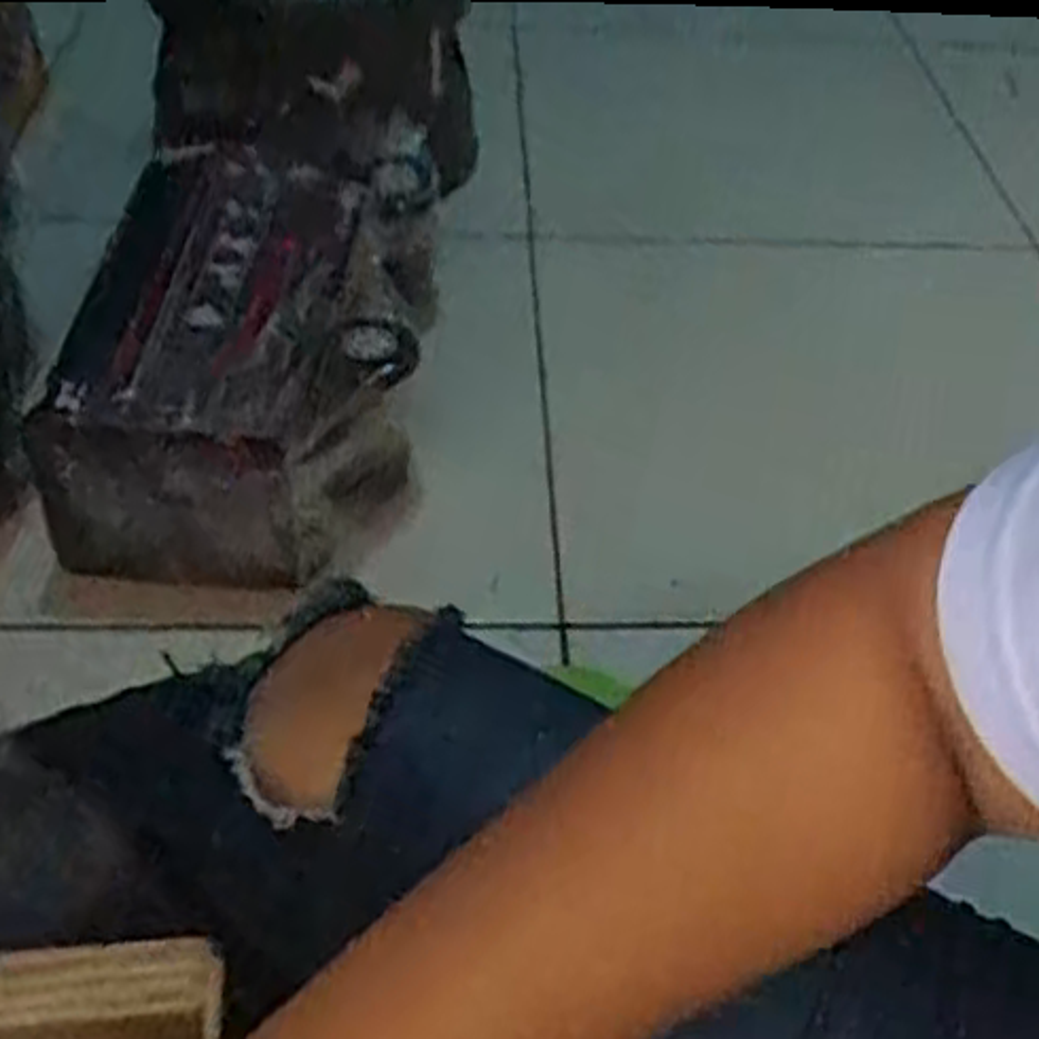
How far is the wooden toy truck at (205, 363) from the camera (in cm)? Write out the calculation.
Endpoints: (231, 141), (231, 586)
Physical span ≈ 25.8 cm
Apparent span = 586 − 141 = 445 px
Focal length ≈ 1320 px
Depth = focal length × physical span / apparent span = 1320 × 25.8 / 445 = 76.5 cm
